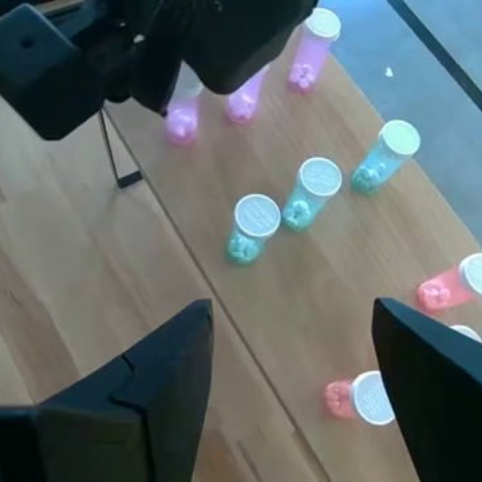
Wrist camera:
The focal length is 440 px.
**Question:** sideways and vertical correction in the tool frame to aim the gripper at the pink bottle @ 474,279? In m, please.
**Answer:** Go 0.116 meters to the right and 0.055 meters down.

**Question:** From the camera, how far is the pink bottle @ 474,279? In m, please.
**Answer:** The depth is 0.256 meters.

